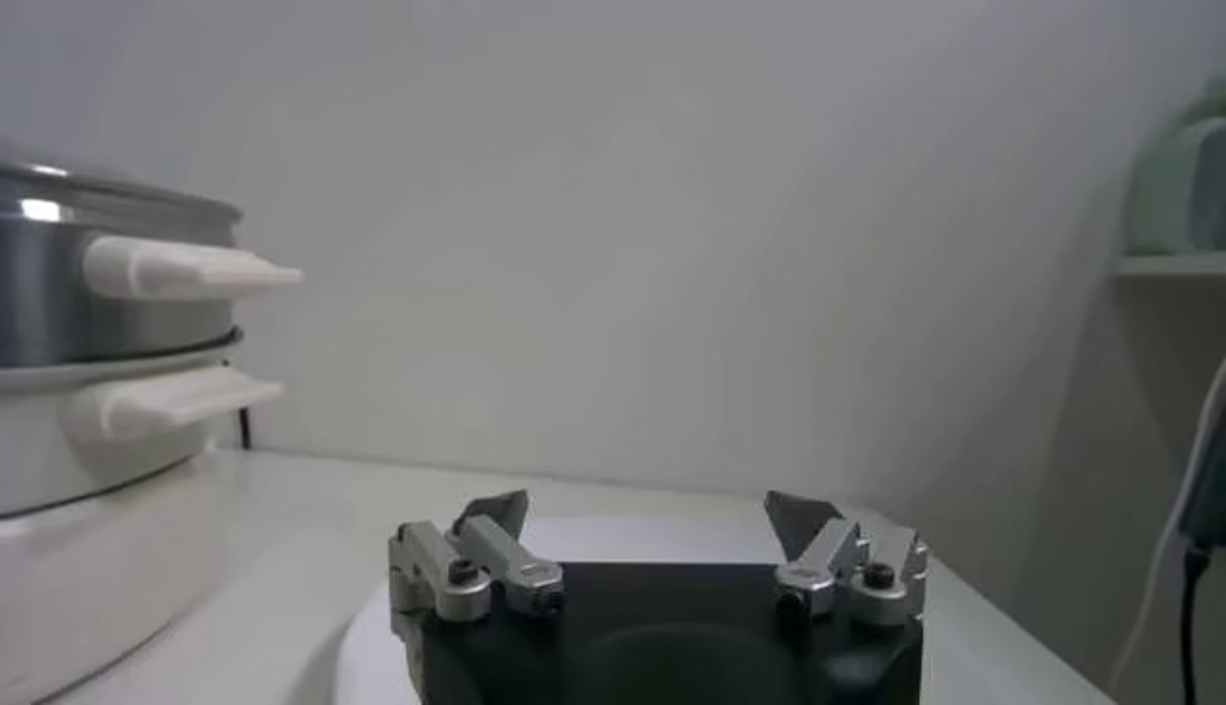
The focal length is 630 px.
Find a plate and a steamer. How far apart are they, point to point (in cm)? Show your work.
Plate: at (633, 537), depth ~ 46.4 cm
Steamer: at (96, 290), depth ~ 25.0 cm
Difference across the image ~ 27.2 cm
Depth difference = 46.4 - 25.0 = 21.4 cm
Distance = sqrt(difference across the image**2 + depth difference**2) = sqrt(27.2**2 + 21.4**2) = 34.6 cm
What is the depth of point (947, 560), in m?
0.668
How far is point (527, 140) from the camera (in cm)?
59.4
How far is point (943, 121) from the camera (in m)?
0.598
